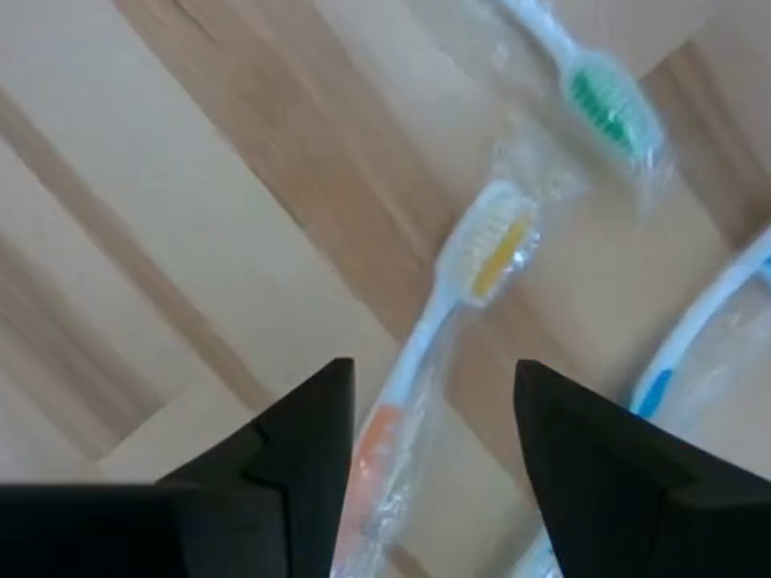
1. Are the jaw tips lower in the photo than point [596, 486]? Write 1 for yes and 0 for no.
0.
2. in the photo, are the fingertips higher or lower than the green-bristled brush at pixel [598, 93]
The fingertips are lower in the photo.
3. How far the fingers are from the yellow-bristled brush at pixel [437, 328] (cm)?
3.1 cm, roughly.
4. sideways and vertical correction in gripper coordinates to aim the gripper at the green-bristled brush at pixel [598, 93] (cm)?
Go 4.1 cm right and 5.6 cm up.
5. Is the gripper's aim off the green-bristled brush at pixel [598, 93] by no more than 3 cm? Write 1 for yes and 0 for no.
0
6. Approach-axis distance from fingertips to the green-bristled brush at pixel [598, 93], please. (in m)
0.038 m forward.
